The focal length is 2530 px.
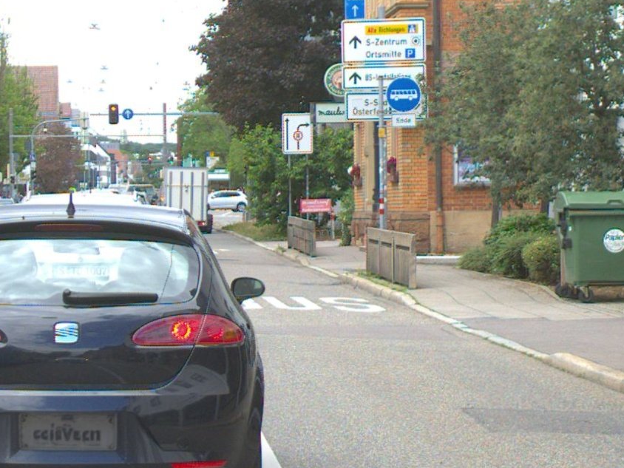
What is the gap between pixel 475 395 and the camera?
764 inches

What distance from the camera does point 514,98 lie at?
39561 mm

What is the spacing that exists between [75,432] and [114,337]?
1.55ft

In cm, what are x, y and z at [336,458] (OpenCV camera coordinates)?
(14, 129, 1465)

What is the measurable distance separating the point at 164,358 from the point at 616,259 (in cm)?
2319

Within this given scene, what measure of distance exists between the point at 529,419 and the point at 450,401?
4.45ft

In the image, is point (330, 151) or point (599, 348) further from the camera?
point (330, 151)

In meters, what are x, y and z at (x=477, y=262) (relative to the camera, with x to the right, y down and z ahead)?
(2.85, 0.48, 43.79)

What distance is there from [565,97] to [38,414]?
1030 inches

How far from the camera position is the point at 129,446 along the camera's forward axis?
10.3 meters

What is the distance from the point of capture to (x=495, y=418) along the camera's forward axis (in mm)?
17479

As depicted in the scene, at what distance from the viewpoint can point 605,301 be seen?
3335 centimetres

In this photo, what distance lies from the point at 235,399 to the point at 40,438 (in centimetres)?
82

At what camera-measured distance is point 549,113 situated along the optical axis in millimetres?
35973

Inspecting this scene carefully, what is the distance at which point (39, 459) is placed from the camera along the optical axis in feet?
34.1

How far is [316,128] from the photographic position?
2925 inches

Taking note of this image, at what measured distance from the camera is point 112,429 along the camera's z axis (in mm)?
10336

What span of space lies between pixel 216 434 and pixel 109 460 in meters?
0.46

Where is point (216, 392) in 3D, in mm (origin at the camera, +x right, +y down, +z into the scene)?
(-392, 652, 10448)
